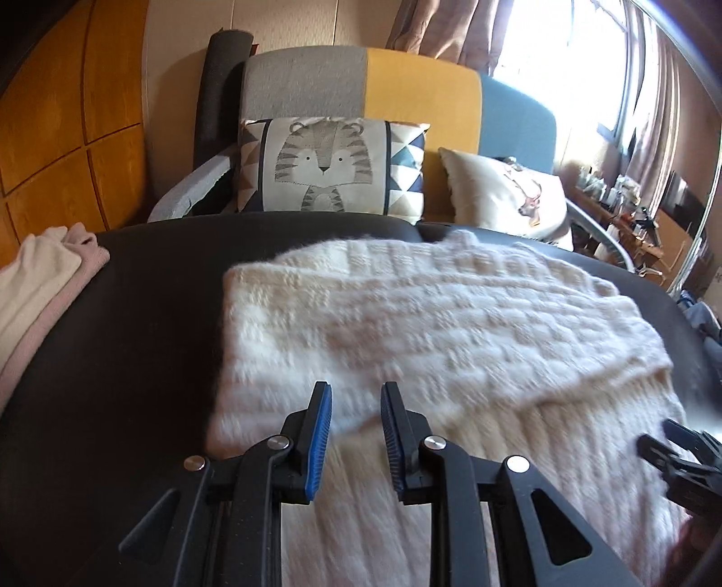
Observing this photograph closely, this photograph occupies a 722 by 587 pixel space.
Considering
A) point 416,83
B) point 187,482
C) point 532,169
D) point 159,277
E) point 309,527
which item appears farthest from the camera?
point 532,169

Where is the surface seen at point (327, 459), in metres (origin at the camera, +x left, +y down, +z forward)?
(0.014, 0.071, 0.123)

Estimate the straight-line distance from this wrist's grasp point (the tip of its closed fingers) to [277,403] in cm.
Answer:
3.9

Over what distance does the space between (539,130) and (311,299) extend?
3.578 ft

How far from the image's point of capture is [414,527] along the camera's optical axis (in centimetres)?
10.1

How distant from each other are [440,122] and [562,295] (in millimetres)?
728

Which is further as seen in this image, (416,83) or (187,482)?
(416,83)

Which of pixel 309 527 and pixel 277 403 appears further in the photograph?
pixel 277 403

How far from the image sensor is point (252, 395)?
0.420 ft

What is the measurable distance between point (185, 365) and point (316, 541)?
14.5 cm

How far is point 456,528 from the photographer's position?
0.04m

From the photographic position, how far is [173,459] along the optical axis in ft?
0.39

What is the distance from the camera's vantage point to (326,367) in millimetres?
151

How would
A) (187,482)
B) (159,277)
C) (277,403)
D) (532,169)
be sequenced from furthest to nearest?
(532,169) > (159,277) > (277,403) > (187,482)

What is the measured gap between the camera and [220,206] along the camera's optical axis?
747mm

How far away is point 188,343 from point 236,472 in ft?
0.49

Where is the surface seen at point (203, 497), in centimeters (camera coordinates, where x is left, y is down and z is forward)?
(4.1, 4.9, 5.4)

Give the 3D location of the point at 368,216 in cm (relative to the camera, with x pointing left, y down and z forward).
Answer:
(-1.6, -12.5, 33.6)

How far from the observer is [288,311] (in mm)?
174

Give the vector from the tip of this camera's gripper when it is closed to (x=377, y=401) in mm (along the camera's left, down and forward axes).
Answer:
(-11, 10, 9)

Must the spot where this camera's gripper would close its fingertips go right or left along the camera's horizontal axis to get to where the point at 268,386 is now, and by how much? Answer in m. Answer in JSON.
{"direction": "left", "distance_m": 0.044}

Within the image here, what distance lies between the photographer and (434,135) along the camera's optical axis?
0.69 m

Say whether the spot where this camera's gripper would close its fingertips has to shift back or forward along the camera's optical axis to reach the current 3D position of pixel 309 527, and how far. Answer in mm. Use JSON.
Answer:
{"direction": "back", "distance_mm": 32}

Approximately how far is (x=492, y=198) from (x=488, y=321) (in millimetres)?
651

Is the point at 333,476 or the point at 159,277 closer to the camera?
the point at 333,476

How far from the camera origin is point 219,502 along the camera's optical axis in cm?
6.1

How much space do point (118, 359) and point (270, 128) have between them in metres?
0.68
